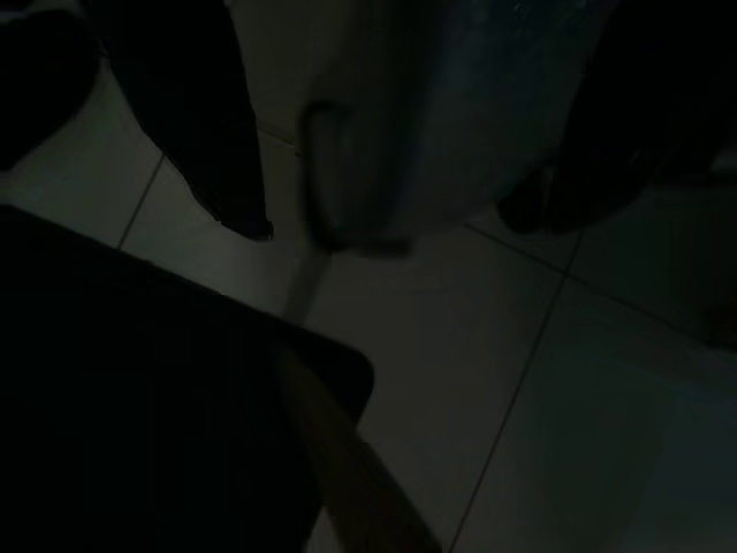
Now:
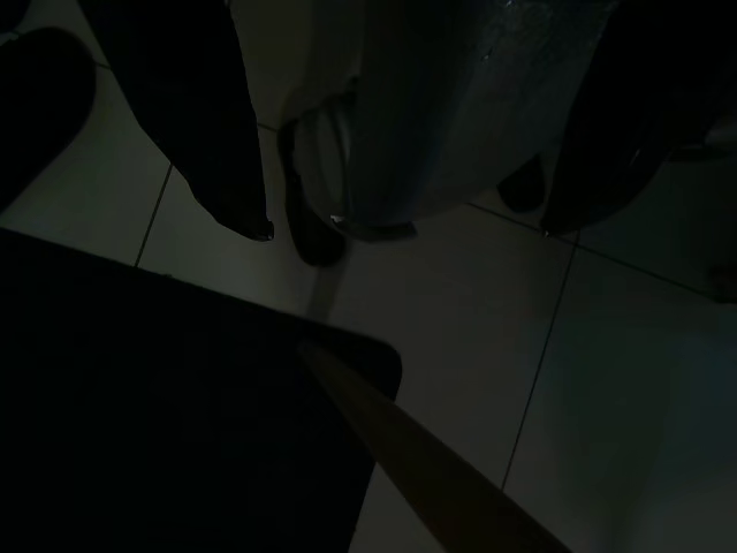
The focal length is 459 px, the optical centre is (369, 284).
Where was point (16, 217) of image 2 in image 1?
[9, 190]
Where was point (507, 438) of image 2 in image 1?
[476, 464]
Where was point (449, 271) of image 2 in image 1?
[432, 287]
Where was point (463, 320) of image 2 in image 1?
[441, 339]
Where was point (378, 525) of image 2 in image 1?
[334, 538]
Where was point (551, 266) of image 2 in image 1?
[537, 293]
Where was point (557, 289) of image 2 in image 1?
[542, 317]
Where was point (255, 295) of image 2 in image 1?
[233, 291]
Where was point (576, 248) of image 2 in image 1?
[565, 277]
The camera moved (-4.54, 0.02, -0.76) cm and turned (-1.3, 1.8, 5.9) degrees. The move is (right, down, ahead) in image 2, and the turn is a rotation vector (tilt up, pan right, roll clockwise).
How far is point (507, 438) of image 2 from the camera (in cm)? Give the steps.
In image 1: (476, 464)
Lens distortion: small
Without the rotation = (476, 464) rotated by (1.3, -1.8, -5.9) degrees = (477, 440)
Parallax in x = 477 - 507 = -30 px
Pixels from centre = 477 - 369 = 108 px
Depth = (focal length * move right - pixels from centre * move ahead) / parallax = (459 * (-4.54) - 108 * (-0.76)) / (-30) = (-2083.86 - (-82.08)) / (-30) = -2001.78 / (-30) = 66.7 cm
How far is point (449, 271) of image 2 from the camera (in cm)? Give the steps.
In image 1: (432, 287)
Lens distortion: small
Without the rotation = (432, 287) rotated by (1.3, -1.8, -5.9) degrees = (417, 271)
Parallax in x = 417 - 449 = -32 px
Pixels from centre = 417 - 369 = 48 px
Depth = (focal length * move right - pixels from centre * move ahead) / parallax = (459 * (-4.54) - 48 * (-0.76)) / (-32) = (-2083.86 - (-36.48)) / (-32) = -2047.38 / (-32) = 64.0 cm
